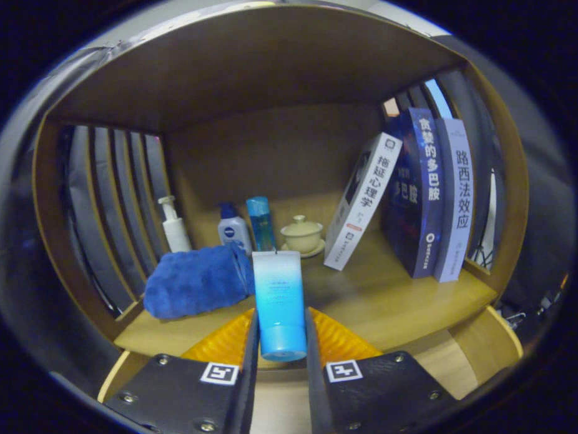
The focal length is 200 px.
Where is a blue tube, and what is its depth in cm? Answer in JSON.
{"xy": [279, 302], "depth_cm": 13.0}
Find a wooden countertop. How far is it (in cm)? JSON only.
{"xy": [396, 301], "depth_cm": 22.0}
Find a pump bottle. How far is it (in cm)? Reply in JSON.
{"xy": [173, 226], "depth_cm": 36.7}
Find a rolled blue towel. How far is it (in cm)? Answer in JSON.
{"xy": [197, 281], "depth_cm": 24.5}
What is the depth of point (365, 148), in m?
0.35
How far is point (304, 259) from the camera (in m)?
0.38
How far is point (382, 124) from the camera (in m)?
0.38
